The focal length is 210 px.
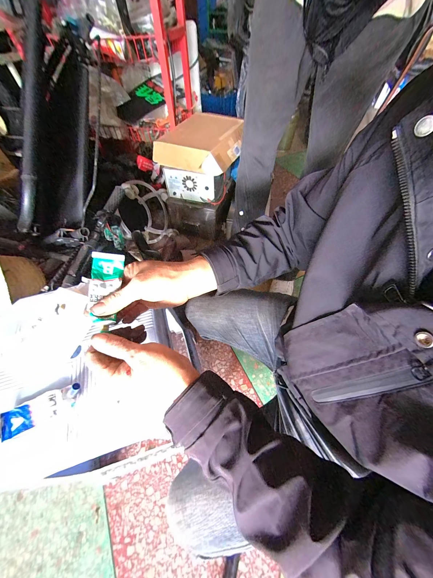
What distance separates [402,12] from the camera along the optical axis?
38.9 centimetres

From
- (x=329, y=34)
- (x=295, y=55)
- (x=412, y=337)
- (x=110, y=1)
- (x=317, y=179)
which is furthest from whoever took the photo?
(x=110, y=1)

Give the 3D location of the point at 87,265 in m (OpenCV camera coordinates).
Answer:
(-0.384, -0.070, 0.620)

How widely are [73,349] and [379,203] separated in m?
0.453

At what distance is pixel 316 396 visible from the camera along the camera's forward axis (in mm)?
239

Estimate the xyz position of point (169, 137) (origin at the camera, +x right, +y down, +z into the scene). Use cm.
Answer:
(-20.6, -65.7, 90.4)

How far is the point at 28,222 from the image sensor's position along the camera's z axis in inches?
19.73

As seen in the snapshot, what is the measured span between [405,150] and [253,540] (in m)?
0.353

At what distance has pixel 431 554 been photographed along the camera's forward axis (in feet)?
0.461

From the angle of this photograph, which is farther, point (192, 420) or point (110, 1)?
point (110, 1)

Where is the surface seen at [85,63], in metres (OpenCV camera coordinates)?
(-0.403, -0.696, 0.641)

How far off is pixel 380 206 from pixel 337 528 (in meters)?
0.293

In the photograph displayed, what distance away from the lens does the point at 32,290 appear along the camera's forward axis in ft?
2.116

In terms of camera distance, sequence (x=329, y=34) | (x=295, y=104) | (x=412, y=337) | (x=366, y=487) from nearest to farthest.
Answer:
(x=412, y=337)
(x=366, y=487)
(x=329, y=34)
(x=295, y=104)

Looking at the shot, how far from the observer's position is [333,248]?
0.771 ft

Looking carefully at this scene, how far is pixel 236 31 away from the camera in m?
1.415

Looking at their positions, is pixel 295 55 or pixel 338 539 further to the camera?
pixel 295 55

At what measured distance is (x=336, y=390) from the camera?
0.225m

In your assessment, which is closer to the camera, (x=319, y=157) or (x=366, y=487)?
(x=366, y=487)

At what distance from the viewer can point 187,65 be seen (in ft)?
3.337

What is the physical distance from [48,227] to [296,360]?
0.918 m

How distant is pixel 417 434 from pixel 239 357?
0.632m

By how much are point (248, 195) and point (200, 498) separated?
0.815m
